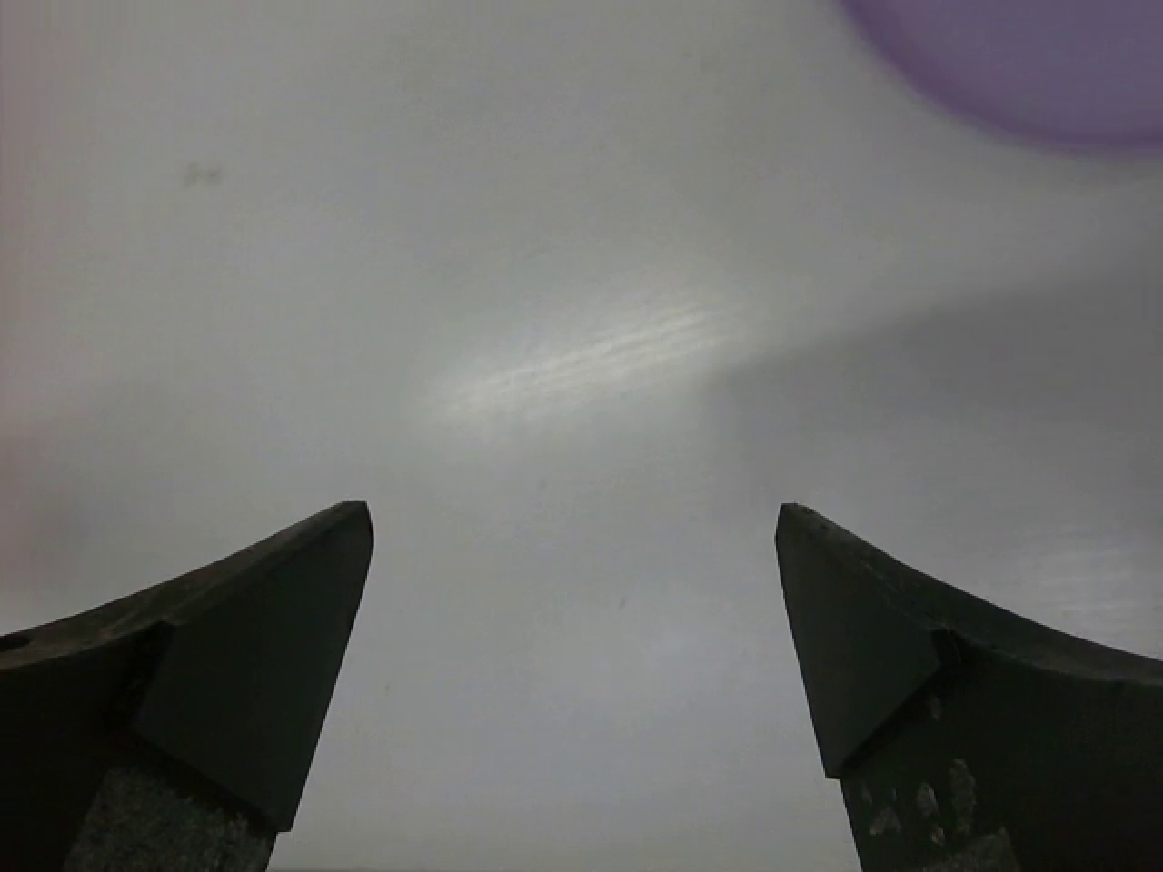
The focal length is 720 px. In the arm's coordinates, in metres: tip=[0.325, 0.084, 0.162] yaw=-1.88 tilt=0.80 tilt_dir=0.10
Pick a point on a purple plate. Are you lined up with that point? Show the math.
Purple plate: pixel (1051, 71)
Going straight down, the gripper lands at: (727, 425)
Gap right in the image ≈ 0.101 m
Gap up in the image ≈ 0.120 m
Image right, in the arm's axes = (cos(yaw), sin(yaw)) = (cos(-1.88), sin(-1.88)) = (-0.304, -0.953)
Image up, in the arm's axes = (-sin(yaw), cos(yaw)) = (0.953, -0.304)
Move = gap right * image right + gap up * image up = 0.101 * (-0.304, -0.953) + 0.120 * (0.953, -0.304) = (0.084, -0.133) m
New position = tip + move = (0.325, 0.084) + (0.084, -0.133) = (0.409, -0.049) m
Distance to move = sqrt(0.084^2 + (-0.133)^2) = 0.157 m
Lined up (within 0.02 m)? 0.157 >= 0.02, so no
